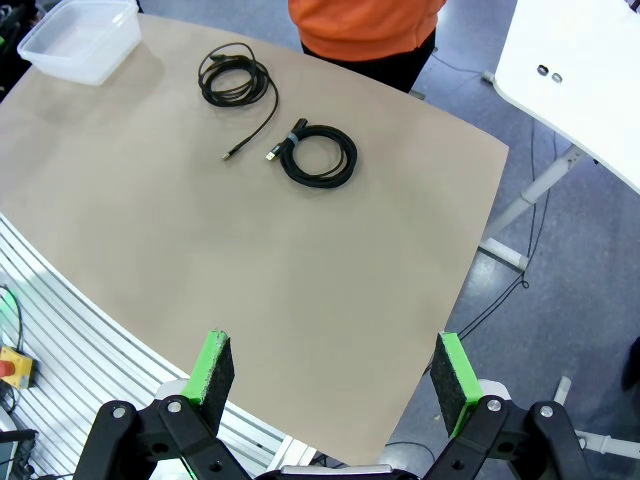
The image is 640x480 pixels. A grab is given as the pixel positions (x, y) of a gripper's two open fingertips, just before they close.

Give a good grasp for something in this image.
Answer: [[261, 160], [300, 158]]

